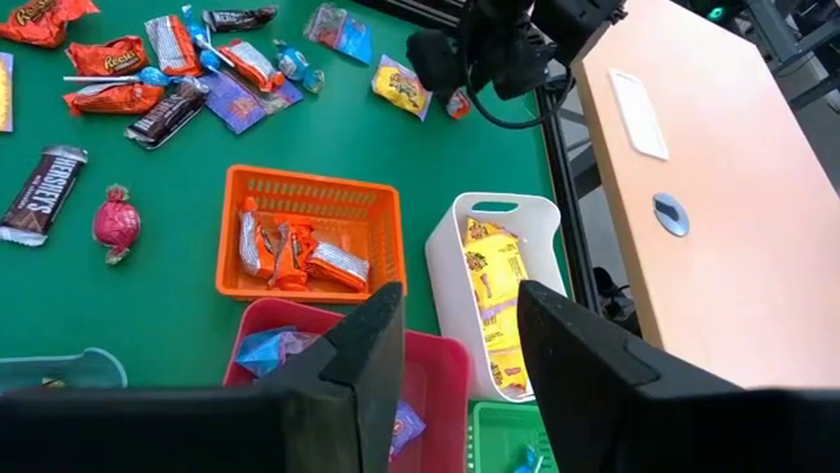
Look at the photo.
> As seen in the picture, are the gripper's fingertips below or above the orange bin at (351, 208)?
below
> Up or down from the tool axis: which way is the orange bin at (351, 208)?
down
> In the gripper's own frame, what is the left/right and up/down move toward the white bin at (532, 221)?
11.4 centimetres right, 9.5 centimetres down
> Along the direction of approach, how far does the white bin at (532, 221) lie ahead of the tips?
around 35.0 centimetres
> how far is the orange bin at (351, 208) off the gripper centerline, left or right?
7.8 centimetres left
